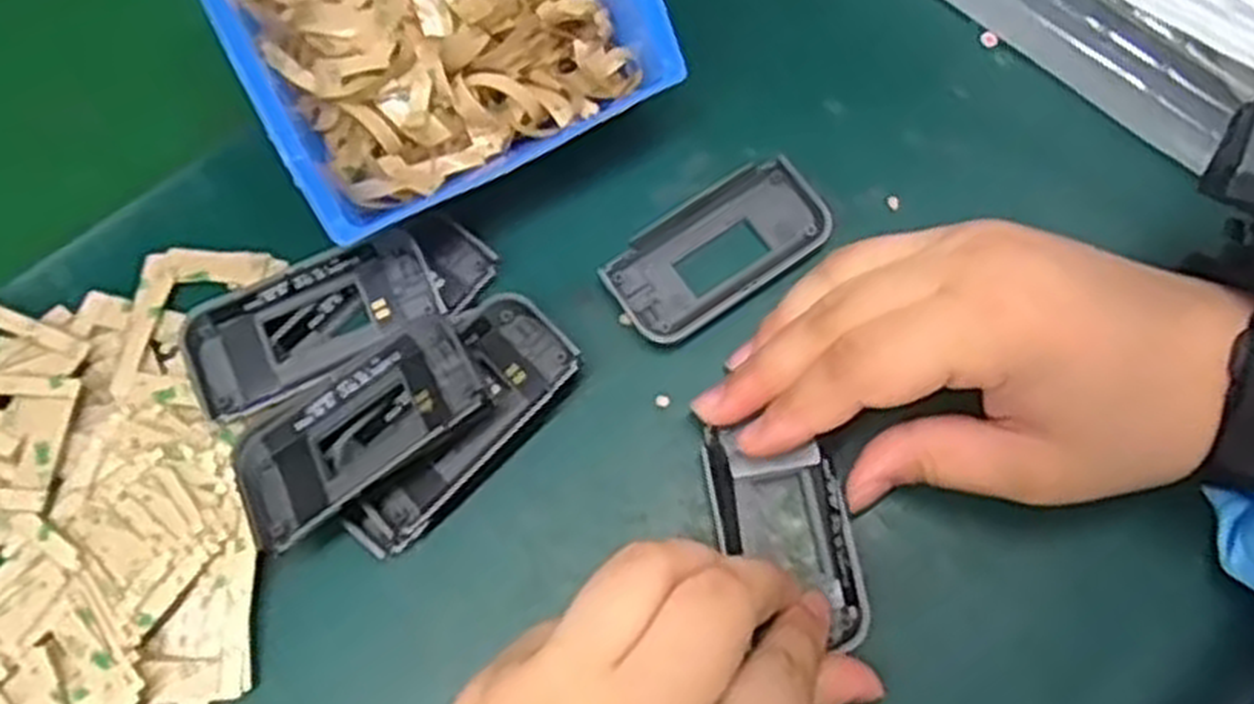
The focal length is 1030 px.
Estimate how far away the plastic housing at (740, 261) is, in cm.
34.5
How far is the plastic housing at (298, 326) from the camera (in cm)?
32.0
